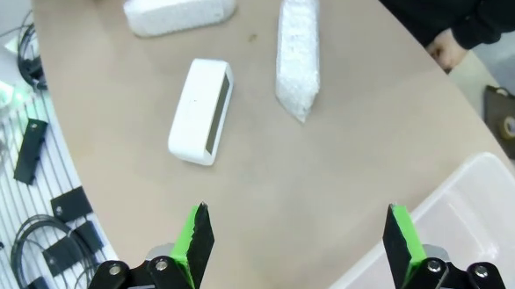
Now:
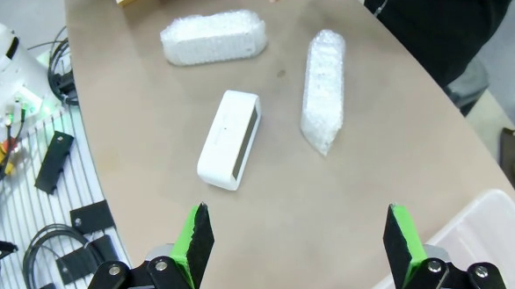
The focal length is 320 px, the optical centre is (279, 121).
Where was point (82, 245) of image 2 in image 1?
[65, 234]
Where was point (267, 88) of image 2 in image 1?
[238, 54]
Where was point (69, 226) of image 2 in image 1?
[51, 215]
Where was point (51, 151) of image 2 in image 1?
[26, 140]
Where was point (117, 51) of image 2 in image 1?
[82, 29]
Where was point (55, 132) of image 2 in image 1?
[29, 119]
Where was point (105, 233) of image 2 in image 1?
[86, 219]
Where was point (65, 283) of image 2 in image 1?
[53, 275]
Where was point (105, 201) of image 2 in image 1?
[81, 187]
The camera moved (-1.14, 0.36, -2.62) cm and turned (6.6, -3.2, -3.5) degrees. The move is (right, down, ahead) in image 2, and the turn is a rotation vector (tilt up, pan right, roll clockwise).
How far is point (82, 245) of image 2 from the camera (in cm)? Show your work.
In image 1: (65, 234)
Lens distortion: too large to triangulate
Depth ≈ 53.8 cm
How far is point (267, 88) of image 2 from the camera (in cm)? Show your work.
In image 1: (238, 54)
Lens distortion: small
Without the rotation = (238, 54) rotated by (-6.6, 3.2, 3.5) degrees = (260, 90)
Parallax in x = 260 − 267 = -7 px, too small to triangulate
Depth ≈ 53.9 cm
